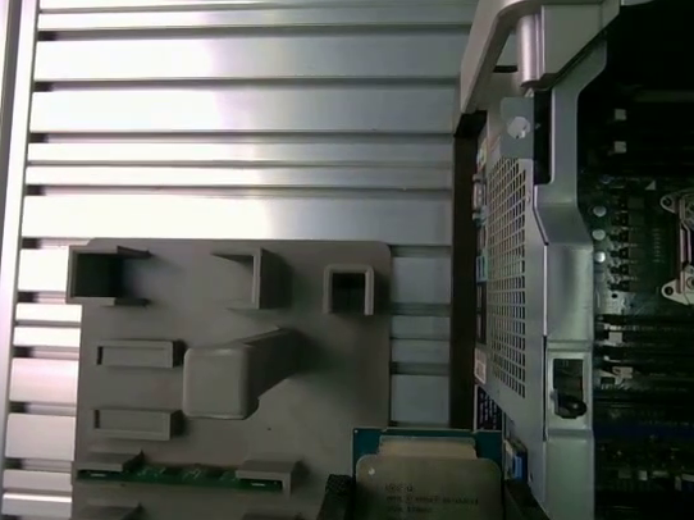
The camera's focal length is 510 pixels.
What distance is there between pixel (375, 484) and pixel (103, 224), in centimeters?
around 30.8 cm
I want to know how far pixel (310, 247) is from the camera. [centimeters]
around 34.6 cm
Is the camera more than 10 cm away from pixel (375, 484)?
yep
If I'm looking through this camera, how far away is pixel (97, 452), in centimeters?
around 34.6 cm
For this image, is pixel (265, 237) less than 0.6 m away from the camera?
yep
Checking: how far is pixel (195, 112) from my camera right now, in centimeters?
around 36.6 cm
